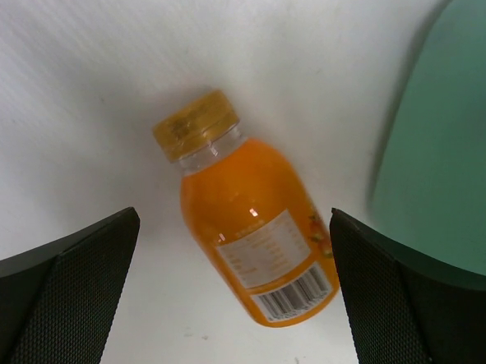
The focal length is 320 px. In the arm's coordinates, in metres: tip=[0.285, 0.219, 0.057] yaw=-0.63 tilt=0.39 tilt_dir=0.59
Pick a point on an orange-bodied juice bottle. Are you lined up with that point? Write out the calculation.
Orange-bodied juice bottle: pixel (251, 241)
Spot straight below the gripper: (233, 215)
Gap right in the picture: about 0.007 m
Gap up in the picture: about -0.002 m
Picture right, in the arm's axes = (cos(yaw), sin(yaw)) = (cos(-0.63), sin(-0.63)) = (0.808, -0.589)
Picture up, in the arm's axes = (-sin(yaw), cos(yaw)) = (0.589, 0.808)
Move = gap right * picture right + gap up * picture up = 0.007 * (0.808, -0.589) + (-0.002) * (0.589, 0.808) = (0.004, -0.006) m
Goal = tip + move = (0.285, 0.219) + (0.004, -0.006) = (0.289, 0.213) m
Length of the move = sqrt(0.004^2 + (-0.006)^2) = 0.007 m
Lined up (within 0.02 m)? 0.007 < 0.02, so yes
